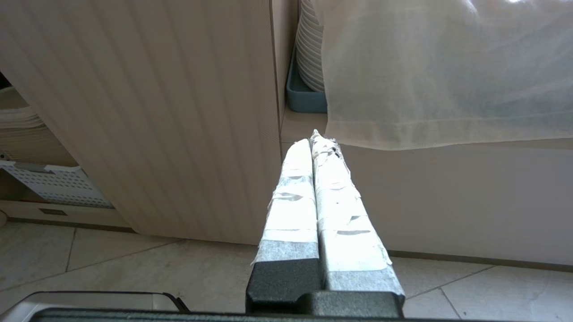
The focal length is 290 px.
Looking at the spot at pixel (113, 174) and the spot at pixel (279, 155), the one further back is the spot at pixel (113, 174).
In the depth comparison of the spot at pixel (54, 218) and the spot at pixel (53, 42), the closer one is the spot at pixel (53, 42).
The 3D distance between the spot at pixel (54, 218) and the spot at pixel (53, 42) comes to 24 in.
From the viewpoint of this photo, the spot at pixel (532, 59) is 15 in away.
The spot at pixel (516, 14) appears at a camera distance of 14 in.
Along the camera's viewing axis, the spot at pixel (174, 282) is 28 in out.
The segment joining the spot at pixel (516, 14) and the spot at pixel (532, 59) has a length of 3 in.
